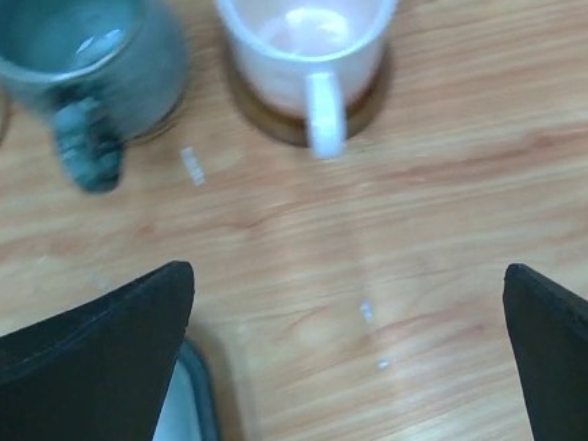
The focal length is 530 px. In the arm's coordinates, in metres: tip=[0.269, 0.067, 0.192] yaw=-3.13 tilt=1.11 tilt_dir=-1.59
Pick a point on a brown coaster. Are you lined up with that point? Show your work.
Brown coaster: pixel (283, 128)
Spot straight below the gripper: (334, 310)
Gap right in the image ≈ -0.034 m
Gap up in the image ≈ 0.111 m
Image right, in the arm's axes = (cos(yaw), sin(yaw)) = (cos(-3.13), sin(-3.13)) = (-1.000, -0.012)
Image up, in the arm's axes = (-sin(yaw), cos(yaw)) = (0.012, -1.000)
Move = gap right * image right + gap up * image up = -0.034 * (-1.000, -0.012) + 0.111 * (0.012, -1.000) = (0.035, -0.111) m
New position = tip + move = (0.269, 0.067) + (0.035, -0.111) = (0.304, -0.044) m
Distance to move = sqrt(0.035^2 + (-0.111)^2) = 0.116 m
Lined up (within 0.02 m)? 0.116 >= 0.02, so no
